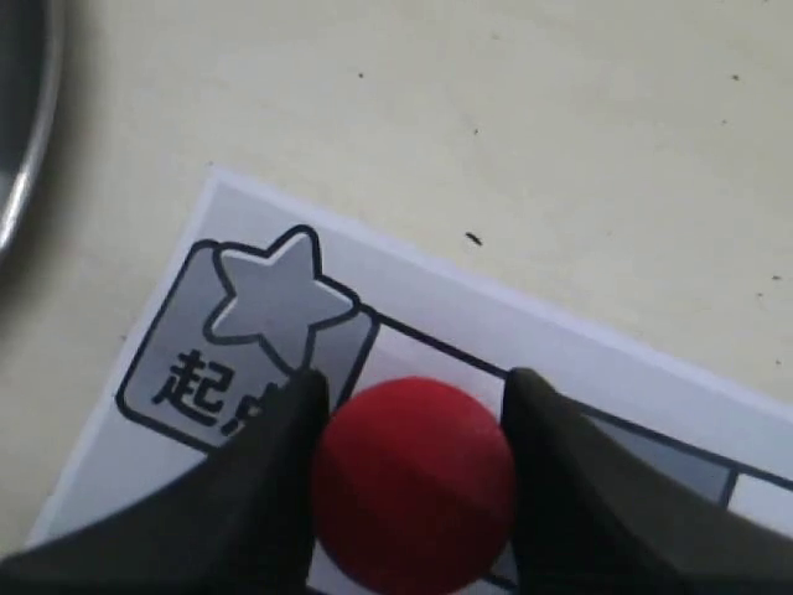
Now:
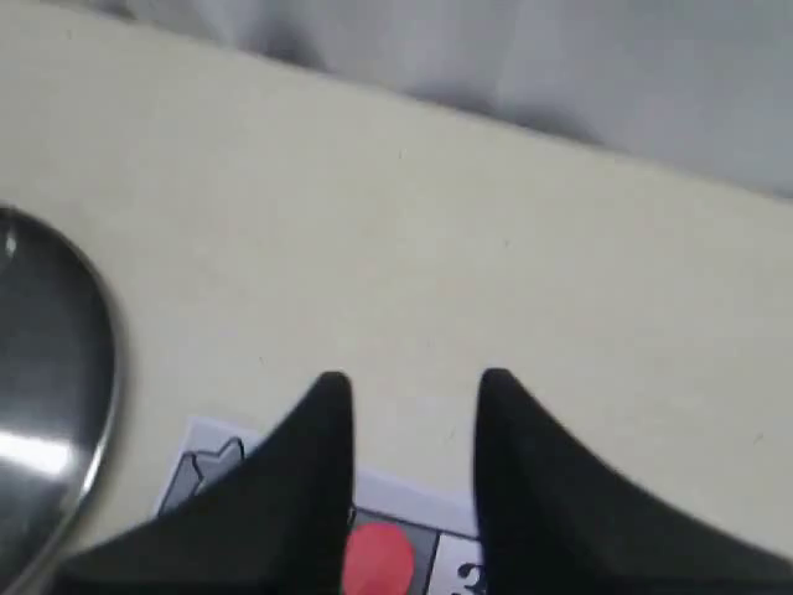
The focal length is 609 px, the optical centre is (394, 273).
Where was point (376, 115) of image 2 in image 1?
out of view
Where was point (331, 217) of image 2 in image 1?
out of view
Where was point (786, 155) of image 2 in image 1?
out of view
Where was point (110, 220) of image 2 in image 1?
out of view
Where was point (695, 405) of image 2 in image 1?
out of view
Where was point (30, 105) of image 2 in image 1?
out of view
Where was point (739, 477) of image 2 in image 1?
out of view
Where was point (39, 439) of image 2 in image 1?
out of view
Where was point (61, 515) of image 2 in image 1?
out of view
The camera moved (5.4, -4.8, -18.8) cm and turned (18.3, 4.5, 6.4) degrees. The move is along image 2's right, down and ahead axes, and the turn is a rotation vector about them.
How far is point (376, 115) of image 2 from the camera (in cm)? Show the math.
Match in image 1: out of view, so can't triangulate
Estimated depth: about 45.0 cm
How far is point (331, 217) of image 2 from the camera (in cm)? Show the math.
Match in image 1: out of view, so can't triangulate
Estimated depth: about 41.1 cm
